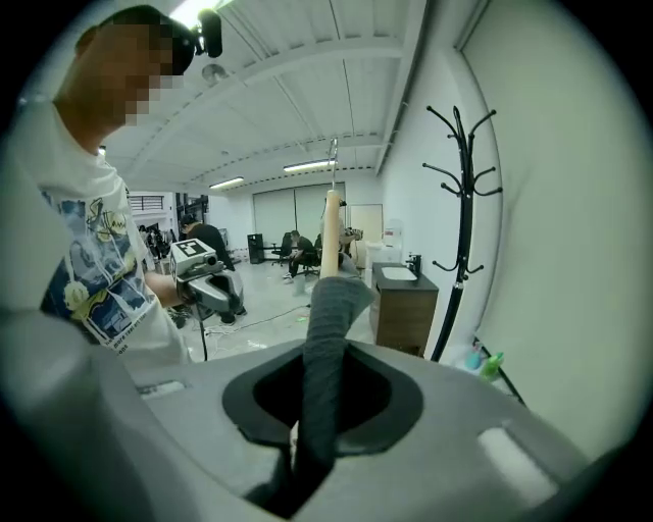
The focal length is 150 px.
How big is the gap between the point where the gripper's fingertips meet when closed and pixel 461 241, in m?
0.682

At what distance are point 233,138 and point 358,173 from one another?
328.3cm

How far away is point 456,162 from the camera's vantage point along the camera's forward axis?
724mm

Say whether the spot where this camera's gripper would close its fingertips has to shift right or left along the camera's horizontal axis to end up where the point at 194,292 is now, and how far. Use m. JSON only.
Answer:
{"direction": "left", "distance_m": 0.222}

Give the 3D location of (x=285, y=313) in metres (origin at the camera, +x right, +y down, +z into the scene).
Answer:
(-0.608, 0.760, 2.087)

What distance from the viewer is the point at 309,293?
275.1cm

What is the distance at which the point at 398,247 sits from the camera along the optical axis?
221.7cm

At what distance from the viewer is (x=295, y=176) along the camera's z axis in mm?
4323

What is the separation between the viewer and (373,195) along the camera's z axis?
4111 millimetres

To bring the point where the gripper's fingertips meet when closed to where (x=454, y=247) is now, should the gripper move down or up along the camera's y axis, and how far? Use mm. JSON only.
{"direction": "up", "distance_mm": 140}

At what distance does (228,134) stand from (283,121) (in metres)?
0.974

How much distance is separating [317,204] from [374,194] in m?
1.698

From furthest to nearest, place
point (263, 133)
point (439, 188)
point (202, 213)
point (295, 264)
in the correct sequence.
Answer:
point (202, 213) > point (295, 264) > point (263, 133) > point (439, 188)

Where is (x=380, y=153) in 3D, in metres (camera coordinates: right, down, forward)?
(1.116, -2.291, 2.819)

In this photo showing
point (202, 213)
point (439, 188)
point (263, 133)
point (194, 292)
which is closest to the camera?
point (194, 292)

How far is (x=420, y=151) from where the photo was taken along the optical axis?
1251 mm

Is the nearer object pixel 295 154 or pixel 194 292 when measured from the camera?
pixel 194 292

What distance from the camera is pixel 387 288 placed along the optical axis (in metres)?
1.121

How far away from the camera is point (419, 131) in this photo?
1177mm

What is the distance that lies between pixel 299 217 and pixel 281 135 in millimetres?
2549

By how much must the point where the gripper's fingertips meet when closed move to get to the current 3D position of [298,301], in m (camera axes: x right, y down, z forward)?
(-0.477, 0.623, 2.356)

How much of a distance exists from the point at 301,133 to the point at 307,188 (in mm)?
2151

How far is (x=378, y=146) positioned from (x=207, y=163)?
378.7 centimetres

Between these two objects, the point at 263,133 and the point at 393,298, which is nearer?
the point at 393,298

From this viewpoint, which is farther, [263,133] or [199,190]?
[199,190]

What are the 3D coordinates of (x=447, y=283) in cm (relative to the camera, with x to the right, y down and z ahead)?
(83.8, 16.6, 91.7)

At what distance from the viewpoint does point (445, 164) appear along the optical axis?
2.839 ft
